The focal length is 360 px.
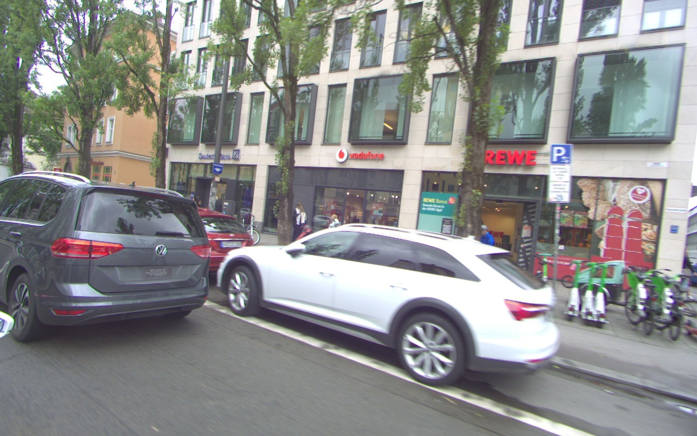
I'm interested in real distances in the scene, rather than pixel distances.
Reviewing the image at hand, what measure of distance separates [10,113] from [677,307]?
42669mm

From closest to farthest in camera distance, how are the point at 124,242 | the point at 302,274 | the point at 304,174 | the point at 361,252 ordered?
the point at 124,242
the point at 361,252
the point at 302,274
the point at 304,174

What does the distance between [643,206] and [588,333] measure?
909 cm

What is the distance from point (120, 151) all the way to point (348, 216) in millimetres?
23901

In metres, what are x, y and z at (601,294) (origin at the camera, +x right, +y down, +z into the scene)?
(5.36, 1.36, 7.64)

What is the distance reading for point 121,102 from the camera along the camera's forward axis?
1588 cm

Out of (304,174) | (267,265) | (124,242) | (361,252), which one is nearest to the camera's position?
(124,242)

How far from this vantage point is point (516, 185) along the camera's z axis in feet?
48.4

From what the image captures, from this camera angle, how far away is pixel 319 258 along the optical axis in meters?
4.62

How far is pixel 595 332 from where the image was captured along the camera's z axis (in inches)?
256

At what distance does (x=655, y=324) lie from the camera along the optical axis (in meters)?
6.41

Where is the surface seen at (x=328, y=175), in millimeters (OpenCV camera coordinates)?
(-1172, -2737, 19396)

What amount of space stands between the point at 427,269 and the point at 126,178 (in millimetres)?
36969

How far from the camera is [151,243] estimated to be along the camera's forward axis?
11.3ft

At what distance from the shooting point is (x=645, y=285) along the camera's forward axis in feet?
23.3

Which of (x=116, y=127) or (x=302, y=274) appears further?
(x=116, y=127)

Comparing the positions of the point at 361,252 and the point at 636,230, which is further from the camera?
the point at 636,230

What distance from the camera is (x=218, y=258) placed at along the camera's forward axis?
13.5ft

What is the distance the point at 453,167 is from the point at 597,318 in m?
9.79

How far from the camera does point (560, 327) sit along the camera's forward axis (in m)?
6.66

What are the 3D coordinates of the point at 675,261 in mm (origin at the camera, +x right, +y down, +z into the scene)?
(10910, 1071, 12025)

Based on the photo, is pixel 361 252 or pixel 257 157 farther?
pixel 257 157

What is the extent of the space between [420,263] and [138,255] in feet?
9.25
